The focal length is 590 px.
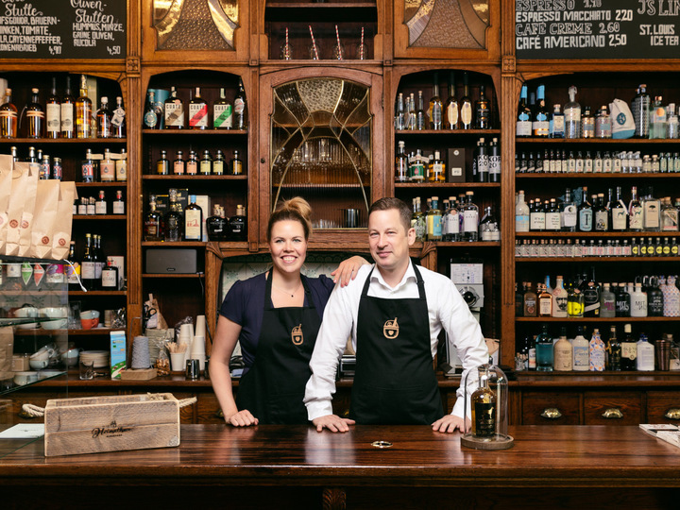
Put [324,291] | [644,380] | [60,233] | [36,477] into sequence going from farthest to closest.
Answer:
[644,380] → [324,291] → [60,233] → [36,477]

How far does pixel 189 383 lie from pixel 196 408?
149mm

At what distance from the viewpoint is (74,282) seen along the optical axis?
3607mm

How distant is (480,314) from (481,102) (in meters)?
1.31

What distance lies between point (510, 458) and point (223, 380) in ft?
3.39

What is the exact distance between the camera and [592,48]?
3.51 meters

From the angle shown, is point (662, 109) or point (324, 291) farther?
point (662, 109)

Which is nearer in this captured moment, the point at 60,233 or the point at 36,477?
the point at 36,477

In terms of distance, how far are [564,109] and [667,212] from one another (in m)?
0.89

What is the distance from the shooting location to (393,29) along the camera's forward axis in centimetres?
352

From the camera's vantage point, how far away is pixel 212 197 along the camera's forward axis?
3848mm

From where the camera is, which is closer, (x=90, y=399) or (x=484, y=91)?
(x=90, y=399)

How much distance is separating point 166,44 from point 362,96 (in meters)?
1.21

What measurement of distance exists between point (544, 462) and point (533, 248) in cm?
224

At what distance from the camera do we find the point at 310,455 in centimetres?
155

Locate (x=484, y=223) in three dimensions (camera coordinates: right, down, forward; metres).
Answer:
(0.89, -0.19, 3.59)

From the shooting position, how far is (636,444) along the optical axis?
169 cm

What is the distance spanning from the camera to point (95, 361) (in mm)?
3498

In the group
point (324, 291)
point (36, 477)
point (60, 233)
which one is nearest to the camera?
point (36, 477)

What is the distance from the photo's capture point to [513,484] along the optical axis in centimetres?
148

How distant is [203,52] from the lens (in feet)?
11.5

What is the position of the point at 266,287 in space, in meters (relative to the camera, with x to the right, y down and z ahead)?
(-0.29, 0.13, 2.33)

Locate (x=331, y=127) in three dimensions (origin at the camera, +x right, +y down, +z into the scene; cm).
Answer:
(-5, -77, 354)
